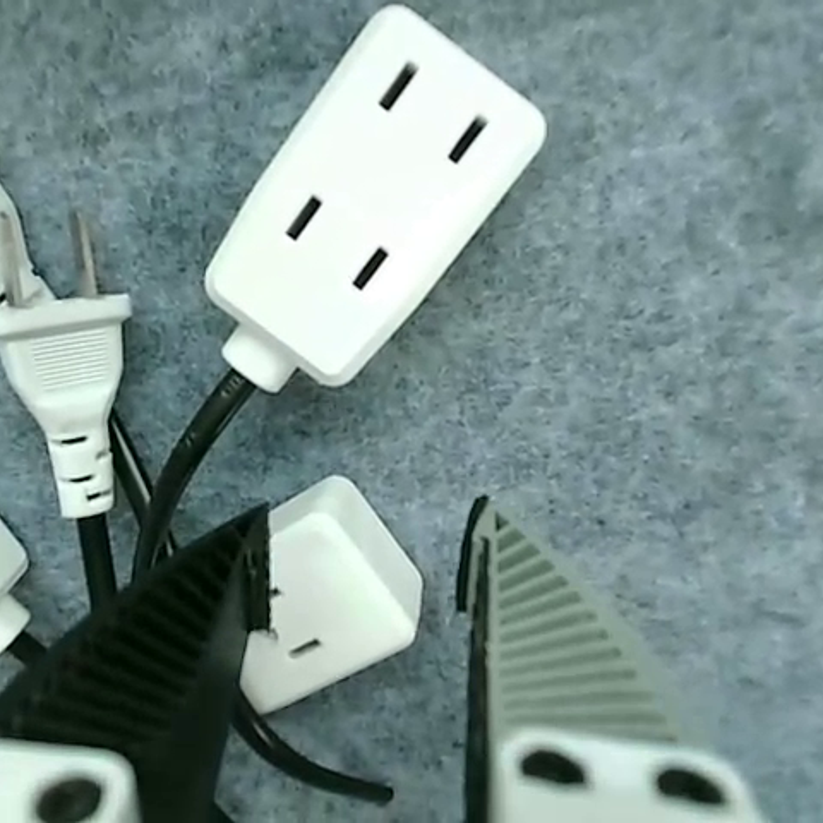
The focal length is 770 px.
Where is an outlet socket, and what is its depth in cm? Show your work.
Position in the image: (369, 191)
Opposite edges: (238, 372), (474, 58)
Size in pixels = √((474 - 238)² + (372 - 58)²) = 393 px
Physical size ≈ 5.5 cm
Distance from the camera = focal length × physical size / size in pixels = 770 × 5.5 / 393 = 10.8 cm
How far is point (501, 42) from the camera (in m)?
0.117
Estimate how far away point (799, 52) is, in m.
0.113
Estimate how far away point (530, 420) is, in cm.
13.9
